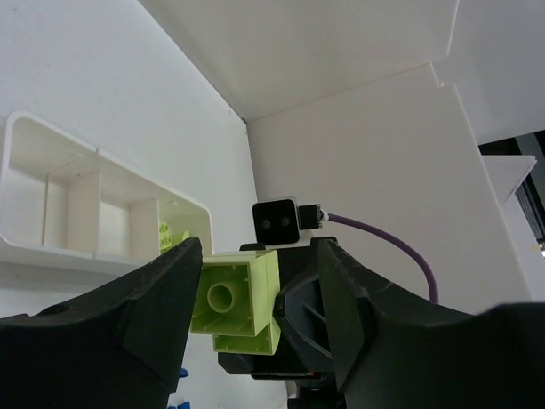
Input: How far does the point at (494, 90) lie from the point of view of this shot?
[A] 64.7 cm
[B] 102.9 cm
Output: [B]
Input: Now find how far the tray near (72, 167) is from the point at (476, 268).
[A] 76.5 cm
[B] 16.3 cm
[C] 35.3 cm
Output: [A]
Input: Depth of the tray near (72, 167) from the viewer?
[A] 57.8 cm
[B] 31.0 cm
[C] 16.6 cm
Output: [B]
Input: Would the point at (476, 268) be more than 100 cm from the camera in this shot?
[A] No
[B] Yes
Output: [A]
